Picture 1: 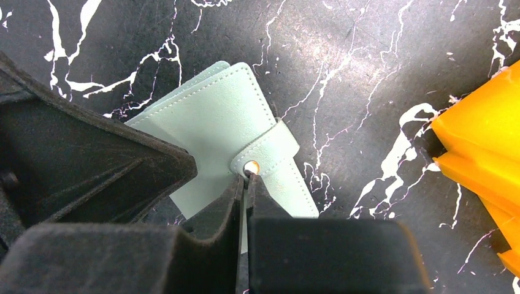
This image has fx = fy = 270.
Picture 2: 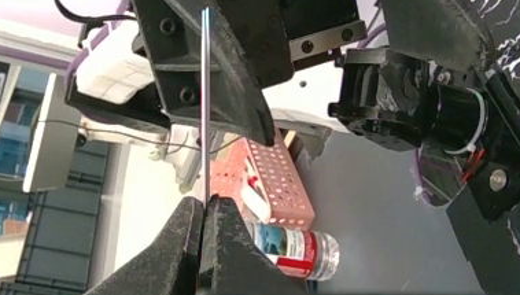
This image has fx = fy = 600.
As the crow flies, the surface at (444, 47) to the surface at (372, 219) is 543 mm.
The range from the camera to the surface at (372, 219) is 741 mm.
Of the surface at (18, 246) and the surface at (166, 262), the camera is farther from the surface at (18, 246).
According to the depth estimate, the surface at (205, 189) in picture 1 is 162 mm from the camera.
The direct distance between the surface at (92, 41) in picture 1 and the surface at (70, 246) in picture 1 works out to 155 mm.
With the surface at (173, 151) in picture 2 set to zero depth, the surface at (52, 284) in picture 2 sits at 976 mm.
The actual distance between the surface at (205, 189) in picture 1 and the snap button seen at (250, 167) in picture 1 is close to 34 mm.
